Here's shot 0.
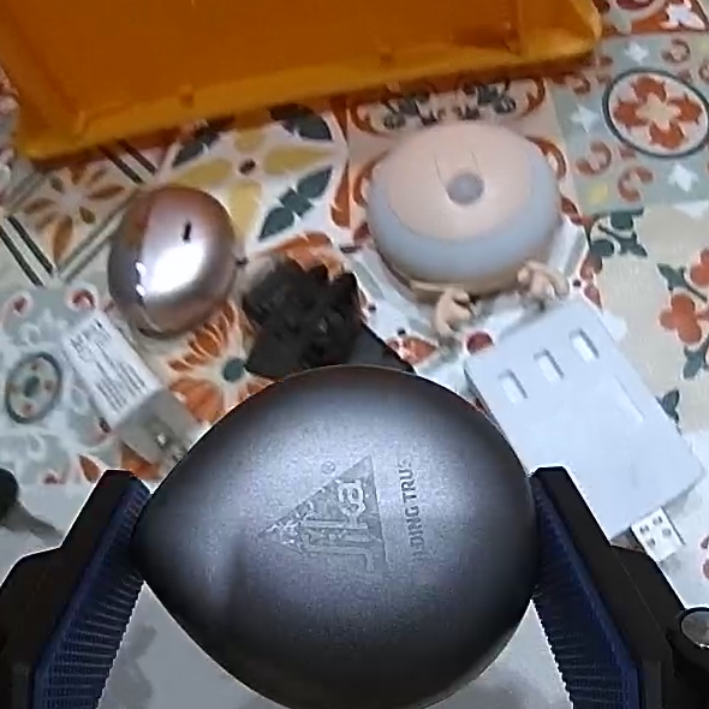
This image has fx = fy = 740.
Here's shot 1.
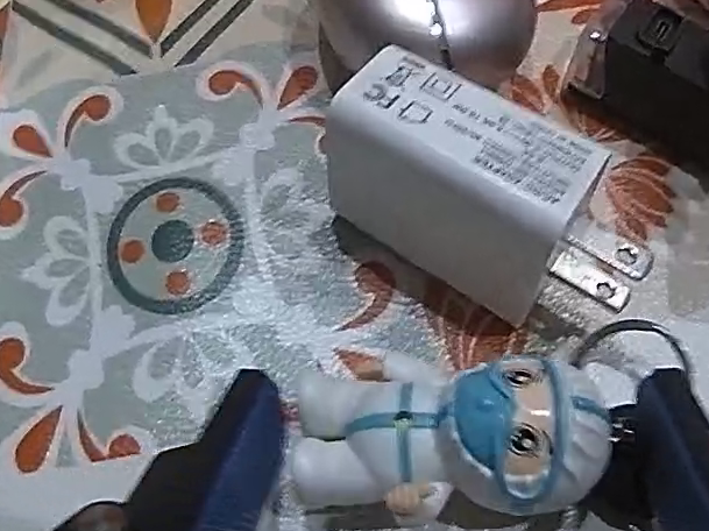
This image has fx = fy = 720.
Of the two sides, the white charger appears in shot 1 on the right.
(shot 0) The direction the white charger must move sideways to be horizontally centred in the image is right.
